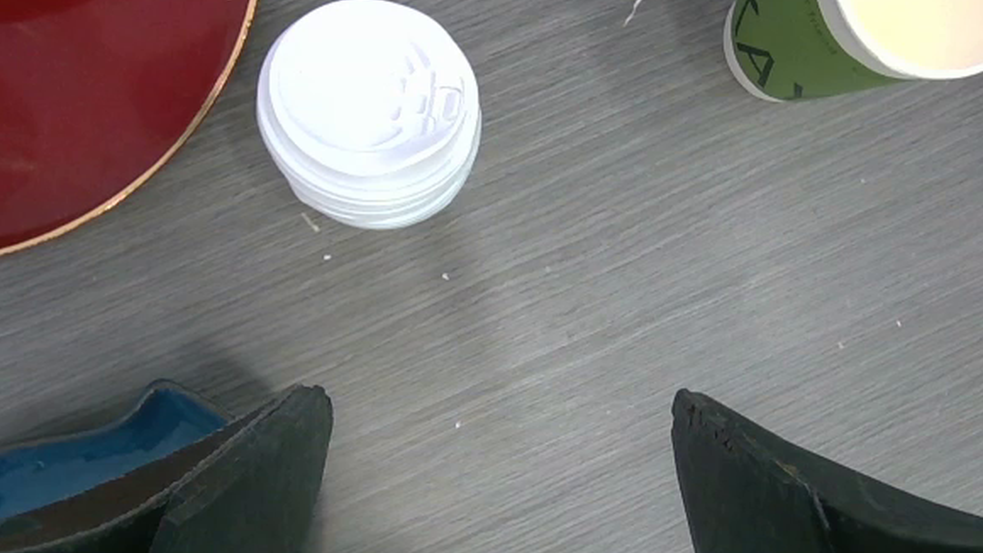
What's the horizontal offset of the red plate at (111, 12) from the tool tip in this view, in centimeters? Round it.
Left: 17 centimeters.

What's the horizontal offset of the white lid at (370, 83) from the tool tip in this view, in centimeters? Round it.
Left: 5 centimeters.

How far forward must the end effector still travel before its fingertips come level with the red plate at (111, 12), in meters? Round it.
0.21 meters.

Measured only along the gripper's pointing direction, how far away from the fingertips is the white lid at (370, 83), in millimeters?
160 millimeters.

